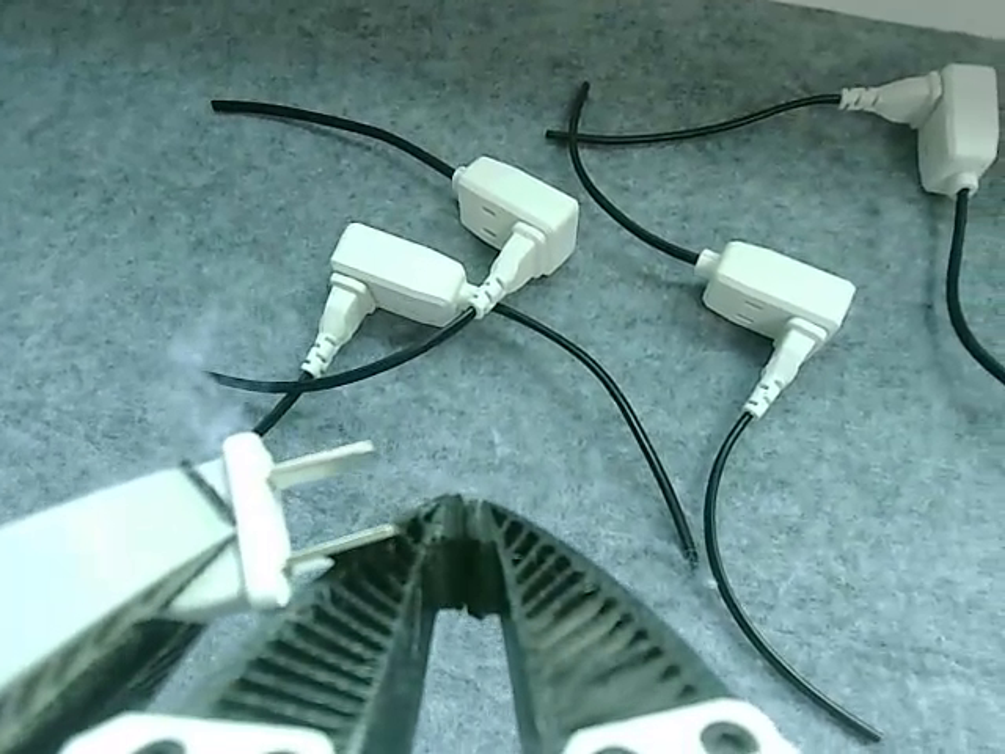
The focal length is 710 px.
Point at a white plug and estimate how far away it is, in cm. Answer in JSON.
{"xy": [765, 291], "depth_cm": 26.0}
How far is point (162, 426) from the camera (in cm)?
26.9
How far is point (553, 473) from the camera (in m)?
0.259
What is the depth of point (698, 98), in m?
0.336
